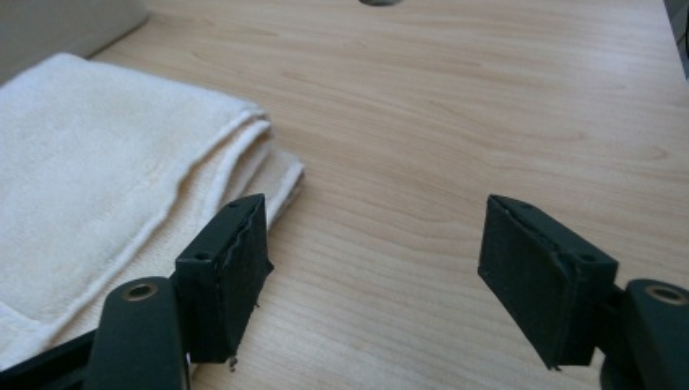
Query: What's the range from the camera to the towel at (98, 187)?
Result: In camera coordinates, the towel at (98, 187) has a depth of 151 mm.
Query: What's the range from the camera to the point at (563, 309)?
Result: In camera coordinates, the point at (563, 309) has a depth of 68 mm.
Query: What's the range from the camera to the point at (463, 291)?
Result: In camera coordinates, the point at (463, 291) has a depth of 157 mm.
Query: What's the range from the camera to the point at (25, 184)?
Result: In camera coordinates, the point at (25, 184) has a depth of 149 mm.
